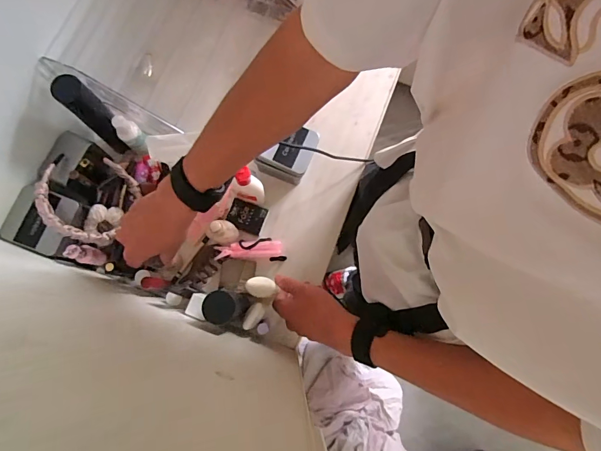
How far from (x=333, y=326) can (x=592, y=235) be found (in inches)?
12.54

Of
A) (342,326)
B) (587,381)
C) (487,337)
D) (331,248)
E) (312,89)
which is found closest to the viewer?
(587,381)

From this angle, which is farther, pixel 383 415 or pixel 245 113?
pixel 383 415

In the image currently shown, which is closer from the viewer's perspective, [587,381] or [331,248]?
[587,381]

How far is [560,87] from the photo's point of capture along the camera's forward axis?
183 millimetres

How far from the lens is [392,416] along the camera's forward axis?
40.88 inches

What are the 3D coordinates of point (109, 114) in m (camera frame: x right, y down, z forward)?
(-0.291, -0.169, 0.560)

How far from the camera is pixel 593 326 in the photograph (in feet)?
0.65

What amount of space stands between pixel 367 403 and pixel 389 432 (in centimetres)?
9.9

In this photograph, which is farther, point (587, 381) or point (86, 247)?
point (86, 247)

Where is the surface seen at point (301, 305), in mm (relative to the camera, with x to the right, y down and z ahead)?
(1, 109, 501)

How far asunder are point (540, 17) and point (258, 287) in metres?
0.40

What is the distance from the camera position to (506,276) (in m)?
0.24

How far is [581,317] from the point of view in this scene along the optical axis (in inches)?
7.98

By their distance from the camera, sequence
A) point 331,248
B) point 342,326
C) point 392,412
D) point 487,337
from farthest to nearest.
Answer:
1. point 392,412
2. point 331,248
3. point 342,326
4. point 487,337

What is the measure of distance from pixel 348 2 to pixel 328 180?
419mm

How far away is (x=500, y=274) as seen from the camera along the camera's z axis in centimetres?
25.0

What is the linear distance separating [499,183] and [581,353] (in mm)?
108

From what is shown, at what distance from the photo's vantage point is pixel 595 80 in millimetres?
170

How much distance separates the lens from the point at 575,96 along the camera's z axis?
0.581 feet

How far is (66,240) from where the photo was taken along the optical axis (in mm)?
517

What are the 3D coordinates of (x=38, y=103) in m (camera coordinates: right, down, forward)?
(-0.365, -0.169, 0.512)

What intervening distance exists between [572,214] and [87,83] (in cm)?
56.8
